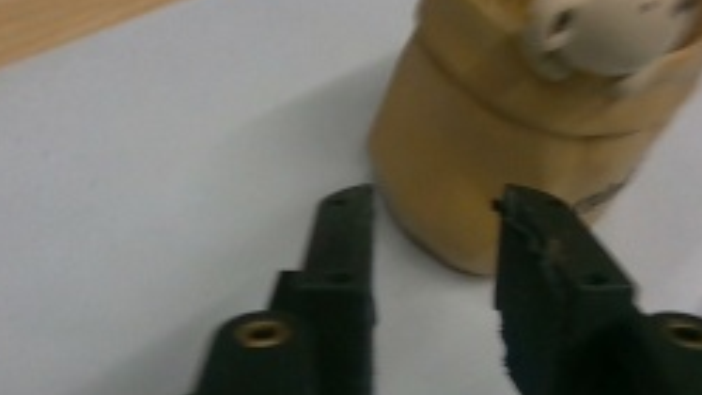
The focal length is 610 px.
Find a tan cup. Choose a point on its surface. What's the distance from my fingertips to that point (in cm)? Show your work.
Where the fingertips would meet: pixel (436, 252), depth ≈ 11.2 cm
Tan cup: pixel (483, 125), depth ≈ 14.1 cm
Forward = object depth - fingertip depth = 14.1 - 11.2 = 2.9 cm
Right of the fingertips ≈ 1.4 cm
Down from the fingertips ≈ -2.8 cm
Total distance = √(forward² + right² + down²) = √(2.9² + 1.4² + (-2.8)²) = 4.3 cm
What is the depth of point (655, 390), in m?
0.064
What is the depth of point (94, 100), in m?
0.202
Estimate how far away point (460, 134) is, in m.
0.147
